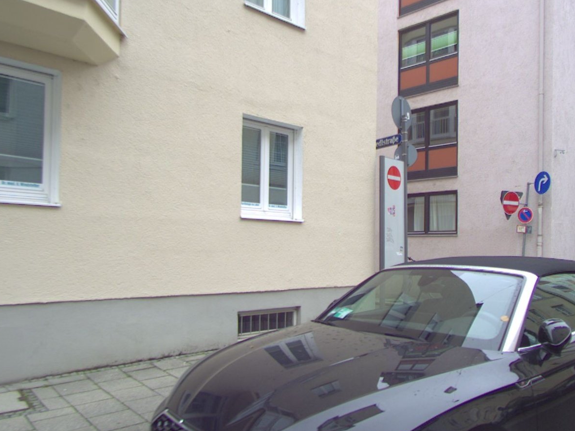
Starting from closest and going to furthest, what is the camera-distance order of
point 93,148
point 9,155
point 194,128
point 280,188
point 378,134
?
point 9,155 < point 93,148 < point 194,128 < point 280,188 < point 378,134

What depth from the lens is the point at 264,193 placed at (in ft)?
22.9

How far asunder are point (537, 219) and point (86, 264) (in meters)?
11.7

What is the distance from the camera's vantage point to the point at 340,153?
770 centimetres

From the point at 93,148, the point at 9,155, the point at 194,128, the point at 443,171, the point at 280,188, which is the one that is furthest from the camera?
the point at 443,171

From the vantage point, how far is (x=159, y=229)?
18.7 ft

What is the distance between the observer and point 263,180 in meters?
6.92

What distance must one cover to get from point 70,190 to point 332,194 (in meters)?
3.87

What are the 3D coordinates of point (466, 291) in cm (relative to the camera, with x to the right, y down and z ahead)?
(150, 61, 401)

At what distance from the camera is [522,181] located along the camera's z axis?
13161mm

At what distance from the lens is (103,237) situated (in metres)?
5.28

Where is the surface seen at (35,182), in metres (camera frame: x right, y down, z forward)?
(-2.62, -0.32, 5.06)

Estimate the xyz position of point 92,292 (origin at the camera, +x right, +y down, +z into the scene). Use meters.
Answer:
(-2.09, 0.80, 5.17)

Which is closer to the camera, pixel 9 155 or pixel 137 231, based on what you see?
pixel 9 155

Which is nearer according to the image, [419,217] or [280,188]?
[280,188]

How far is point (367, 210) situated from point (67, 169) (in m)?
4.72

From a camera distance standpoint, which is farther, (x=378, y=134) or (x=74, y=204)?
(x=378, y=134)

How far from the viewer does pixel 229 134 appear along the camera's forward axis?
21.0ft

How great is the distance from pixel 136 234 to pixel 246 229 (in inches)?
59.8

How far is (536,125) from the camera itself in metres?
13.0

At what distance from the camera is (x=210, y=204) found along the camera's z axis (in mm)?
6153

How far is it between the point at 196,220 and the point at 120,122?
1.40m

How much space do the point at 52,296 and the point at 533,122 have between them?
12.6 m
